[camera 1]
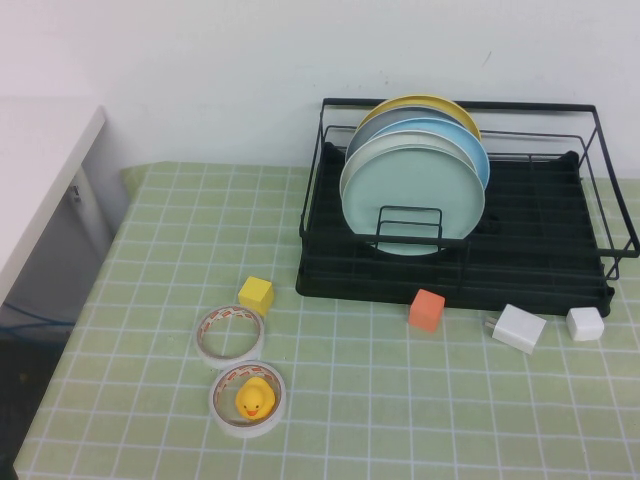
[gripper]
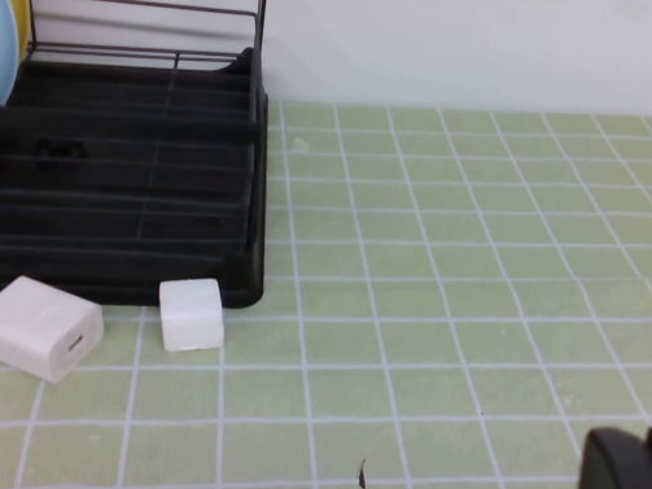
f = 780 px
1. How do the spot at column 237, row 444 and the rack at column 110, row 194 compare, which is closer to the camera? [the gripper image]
the spot at column 237, row 444
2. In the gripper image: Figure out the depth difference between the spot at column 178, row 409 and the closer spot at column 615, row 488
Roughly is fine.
around 33cm
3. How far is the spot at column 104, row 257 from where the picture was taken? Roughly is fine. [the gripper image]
around 47cm
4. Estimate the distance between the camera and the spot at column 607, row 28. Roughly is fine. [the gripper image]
around 72cm
